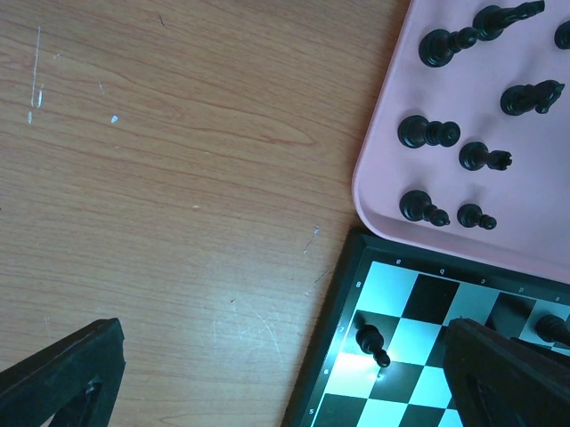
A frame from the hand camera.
<question>find the forward offset of the pink tray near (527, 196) from the fingertips along the tool axis
(in inches) Digits only.</question>
<answer>5.6</answer>
<question>find the forward offset of the board near (398, 288) from the fingertips along the tool axis
(in inches) Digits only.</question>
<answer>4.2</answer>
<question>find the forward offset of the small black pawn near (416, 206) from the fingertips along the tool axis
(in inches) Digits only.</question>
<answer>4.8</answer>
<question>Test item: indicate whether the small black pawn near (416, 206) is located left or right of the gripper.</question>
<answer>right</answer>
<question>need to line the fingers up with the pink tray, which way, left or right?</question>
<answer>right</answer>
<question>what sideways move puts the gripper in line with the board near (398, 288), in inches?</question>
<answer>right by 2.8</answer>
